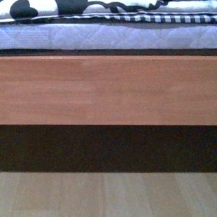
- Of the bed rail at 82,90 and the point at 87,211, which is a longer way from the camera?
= point at 87,211
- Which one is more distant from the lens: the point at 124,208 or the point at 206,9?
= point at 124,208
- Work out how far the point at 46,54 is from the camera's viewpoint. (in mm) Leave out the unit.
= 605
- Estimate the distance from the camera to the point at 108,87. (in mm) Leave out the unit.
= 632
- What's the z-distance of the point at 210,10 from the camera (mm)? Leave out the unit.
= 627
